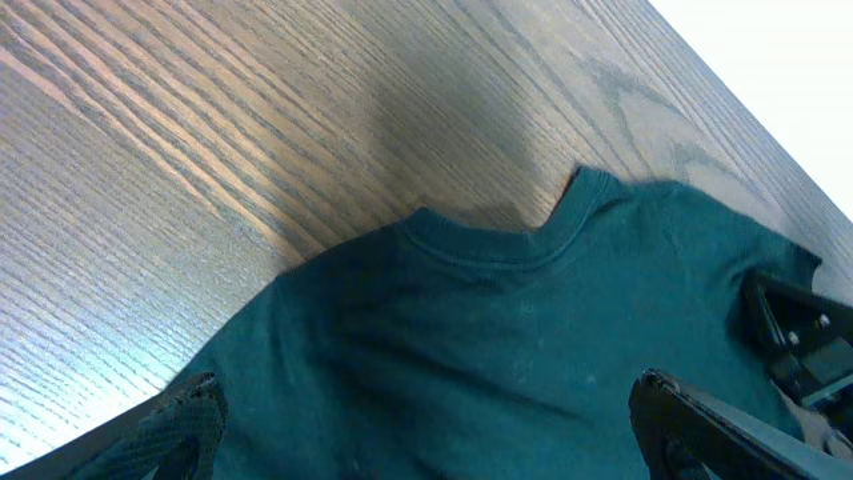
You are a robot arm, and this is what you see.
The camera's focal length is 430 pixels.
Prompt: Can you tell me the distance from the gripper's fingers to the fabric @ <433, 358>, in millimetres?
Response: 158 mm.

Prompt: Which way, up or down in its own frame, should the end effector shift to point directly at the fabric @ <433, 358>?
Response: Down.

